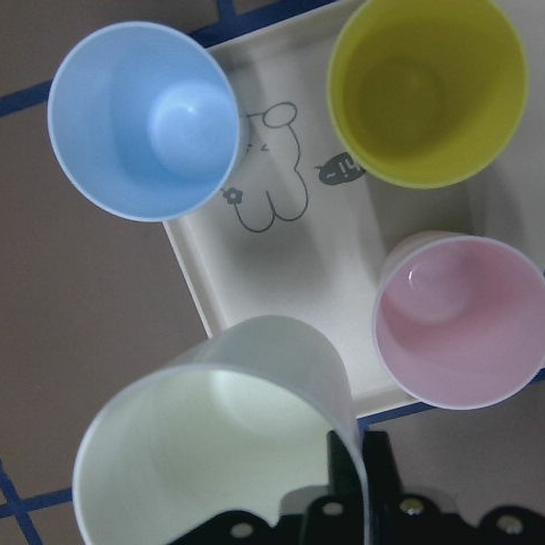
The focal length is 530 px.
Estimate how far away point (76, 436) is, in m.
0.335
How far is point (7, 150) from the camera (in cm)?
29.3
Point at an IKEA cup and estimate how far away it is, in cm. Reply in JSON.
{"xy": [428, 74], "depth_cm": 27.3}
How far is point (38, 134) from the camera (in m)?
0.291
